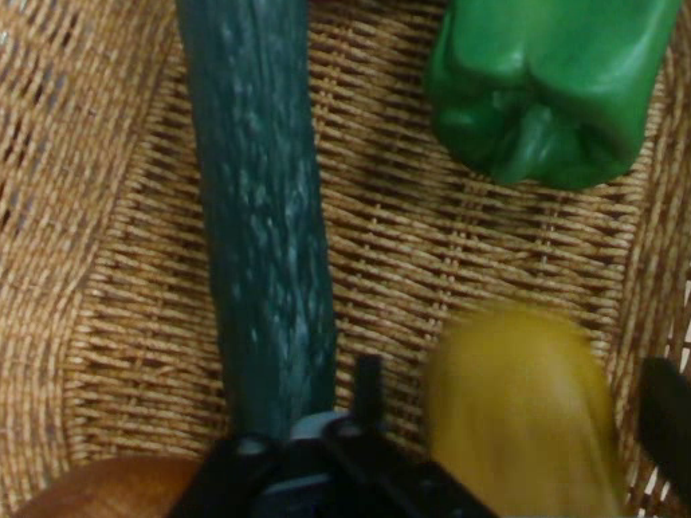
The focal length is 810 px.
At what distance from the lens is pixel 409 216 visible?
0.263m

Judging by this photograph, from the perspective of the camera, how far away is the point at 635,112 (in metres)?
0.206

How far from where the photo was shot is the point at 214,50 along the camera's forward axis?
0.701 feet

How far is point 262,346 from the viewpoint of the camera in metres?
0.215

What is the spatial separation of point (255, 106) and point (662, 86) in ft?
0.431

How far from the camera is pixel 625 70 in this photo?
20.0 cm

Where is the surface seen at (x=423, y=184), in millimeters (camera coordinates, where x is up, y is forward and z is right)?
(24, 264, 25)

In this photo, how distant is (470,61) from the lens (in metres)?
0.207

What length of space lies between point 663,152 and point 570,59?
65 millimetres

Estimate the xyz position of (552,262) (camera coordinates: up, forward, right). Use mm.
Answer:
(-1, 252, 65)

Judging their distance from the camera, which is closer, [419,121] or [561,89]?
[561,89]

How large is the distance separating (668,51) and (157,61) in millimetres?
169

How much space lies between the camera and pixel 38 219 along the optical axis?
261mm

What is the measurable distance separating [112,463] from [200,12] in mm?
116

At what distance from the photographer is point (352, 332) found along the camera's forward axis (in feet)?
0.844

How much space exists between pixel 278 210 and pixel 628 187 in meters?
0.112

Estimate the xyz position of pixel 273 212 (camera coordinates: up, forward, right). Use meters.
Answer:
(0.012, 0.217, -0.019)

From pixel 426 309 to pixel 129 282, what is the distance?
97 millimetres

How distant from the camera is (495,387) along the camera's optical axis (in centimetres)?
19.7

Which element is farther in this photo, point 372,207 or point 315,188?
point 372,207

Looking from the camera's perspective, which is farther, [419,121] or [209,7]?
[419,121]
